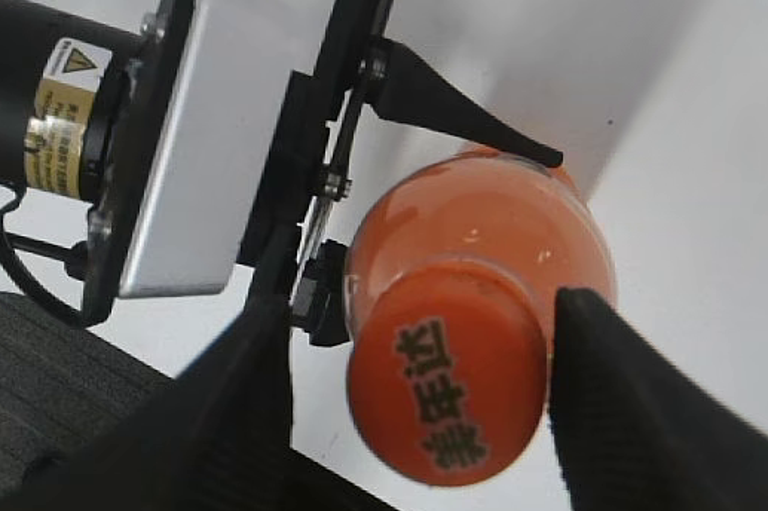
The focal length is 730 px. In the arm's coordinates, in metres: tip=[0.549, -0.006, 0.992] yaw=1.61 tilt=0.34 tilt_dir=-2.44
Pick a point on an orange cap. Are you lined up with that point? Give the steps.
Orange cap: at (447, 375)
Going straight down, the gripper lands at: (422, 348)
Gap right in the picture ≈ 0.006 m
Gap up in the picture ≈ 0.002 m
Picture right, in the arm's axes = (cos(yaw), sin(yaw)) = (cos(1.61), sin(1.61)) = (-0.039, 0.999)
Picture up, in the arm's axes = (-sin(yaw), cos(yaw)) = (-0.999, -0.039)
Move = gap right · picture right + gap up · picture up = 0.006 · (-0.039, 0.999) + 0.002 · (-0.999, -0.039) = (-0.002, 0.006) m
Goal = tip + move = (0.549, -0.006) + (-0.002, 0.006) = (0.547, 0.000) m
Distance to move = √((-0.002)² + 0.006²) = 0.006 m
Lined up (within 0.02 m)? 0.006 < 0.02, so yes
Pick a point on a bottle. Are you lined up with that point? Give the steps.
Bottle: at (461, 259)
Going straight down, the gripper lands at: (422, 348)
Gap right in the picture ≈ 0.006 m
Gap up in the picture ≈ 0.015 m
Picture right, in the arm's axes = (cos(yaw), sin(yaw)) = (cos(1.61), sin(1.61)) = (-0.039, 0.999)
Picture up, in the arm's axes = (-sin(yaw), cos(yaw)) = (-0.999, -0.039)
Move = gap right · picture right + gap up · picture up = 0.006 · (-0.039, 0.999) + 0.015 · (-0.999, -0.039) = (-0.015, 0.005) m
Goal = tip + move = (0.549, -0.006) + (-0.015, 0.005) = (0.534, -0.001) m
Distance to move = √((-0.015)² + 0.005²) = 0.016 m
Lined up (within 0.02 m)? 0.016 < 0.02, so yes
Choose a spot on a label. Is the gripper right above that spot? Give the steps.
Label: at (75, 70)
Going straight down, the gripper lands at: (422, 348)
Gap right in the picture ≈ -0.120 m
Gap up in the picture ≈ 0.046 m
Picture right, in the arm's axes = (cos(yaw), sin(yaw)) = (cos(1.61), sin(1.61)) = (-0.039, 0.999)
Picture up, in the arm's axes = (-sin(yaw), cos(yaw)) = (-0.999, -0.039)
Move = gap right · picture right + gap up · picture up = -0.120 · (-0.039, 0.999) + 0.046 · (-0.999, -0.039) = (-0.041, -0.122) m
Goal = tip + move = (0.549, -0.006) + (-0.041, -0.122) = (0.508, -0.128) m
Distance to move = √((-0.041)² + (-0.122)²) = 0.129 m
Lined up (within 0.02 m)? 0.129 ≥ 0.02, so no
